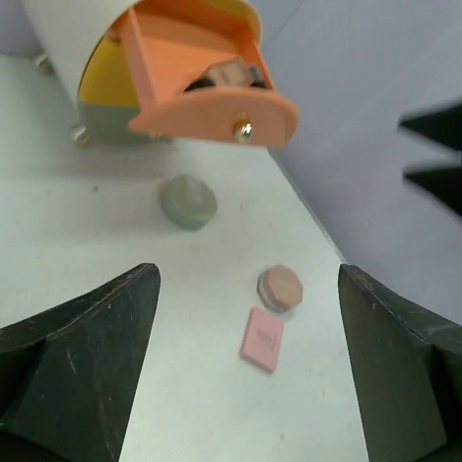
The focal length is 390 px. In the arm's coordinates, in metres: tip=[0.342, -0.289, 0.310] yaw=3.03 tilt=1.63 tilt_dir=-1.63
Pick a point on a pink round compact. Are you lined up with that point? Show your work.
Pink round compact: at (280, 287)
Going straight down, the gripper lands at: (44, 439)
Gap right in the image ~ 0.226 m
Gap up in the image ~ 0.230 m
Image right, in the arm's axes = (cos(yaw), sin(yaw)) = (cos(3.03), sin(3.03)) = (-0.994, 0.111)
Image up, in the arm's axes = (-sin(yaw), cos(yaw)) = (-0.111, -0.994)
Move = gap right * image right + gap up * image up = 0.226 * (-0.994, 0.111) + 0.230 * (-0.111, -0.994) = (-0.250, -0.204) m
Goal = tip + move = (0.342, -0.289) + (-0.250, -0.204) = (0.092, -0.493) m
Distance to move = sqrt((-0.250)**2 + (-0.204)**2) = 0.323 m
Lined up (within 0.02 m)? 0.323 >= 0.02, so no
